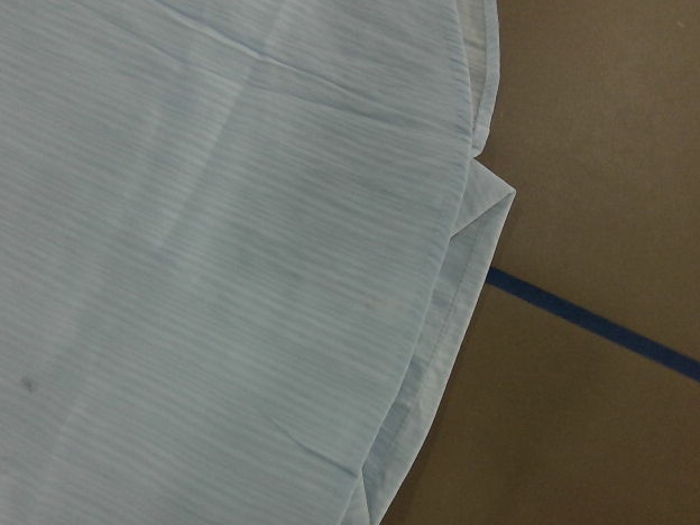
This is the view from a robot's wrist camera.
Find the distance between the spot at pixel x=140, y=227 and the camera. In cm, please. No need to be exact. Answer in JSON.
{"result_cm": 29}

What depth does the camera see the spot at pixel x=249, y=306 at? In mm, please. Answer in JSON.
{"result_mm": 285}

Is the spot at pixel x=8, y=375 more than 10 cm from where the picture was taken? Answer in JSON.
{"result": true}

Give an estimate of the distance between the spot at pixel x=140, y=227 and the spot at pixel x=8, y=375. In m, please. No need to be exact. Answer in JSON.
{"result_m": 0.11}

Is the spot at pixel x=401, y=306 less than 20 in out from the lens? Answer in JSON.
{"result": true}

